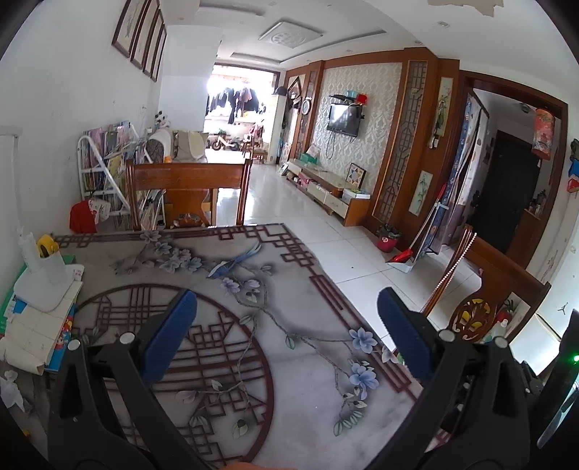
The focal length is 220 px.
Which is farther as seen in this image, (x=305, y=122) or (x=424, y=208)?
(x=305, y=122)

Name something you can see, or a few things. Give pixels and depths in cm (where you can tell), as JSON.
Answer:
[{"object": "white holder", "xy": [43, 285]}, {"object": "patterned marble table", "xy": [253, 325], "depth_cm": 39.3}]

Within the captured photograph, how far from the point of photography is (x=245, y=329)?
0.38m

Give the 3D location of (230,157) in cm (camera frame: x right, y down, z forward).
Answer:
(-126.6, -151.4, 462.1)

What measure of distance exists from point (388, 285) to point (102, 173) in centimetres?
216.7

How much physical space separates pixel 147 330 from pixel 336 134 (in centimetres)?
365.8

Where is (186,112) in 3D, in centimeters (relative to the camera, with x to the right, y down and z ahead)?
(-162.1, -182.5, 297.2)

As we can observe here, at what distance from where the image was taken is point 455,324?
0.56 meters

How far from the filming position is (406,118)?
2.05 meters

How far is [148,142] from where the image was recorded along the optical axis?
157.0 centimetres

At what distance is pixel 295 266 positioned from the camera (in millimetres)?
584

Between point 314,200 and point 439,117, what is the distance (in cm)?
213.6

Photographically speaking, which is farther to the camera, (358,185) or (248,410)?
(358,185)

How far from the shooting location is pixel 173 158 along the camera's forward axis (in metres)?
2.79

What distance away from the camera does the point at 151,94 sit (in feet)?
6.82

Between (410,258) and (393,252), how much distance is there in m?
0.23

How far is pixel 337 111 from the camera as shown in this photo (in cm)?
310.0

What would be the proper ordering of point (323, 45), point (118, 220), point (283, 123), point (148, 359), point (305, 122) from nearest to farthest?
point (148, 359) < point (118, 220) < point (323, 45) < point (305, 122) < point (283, 123)
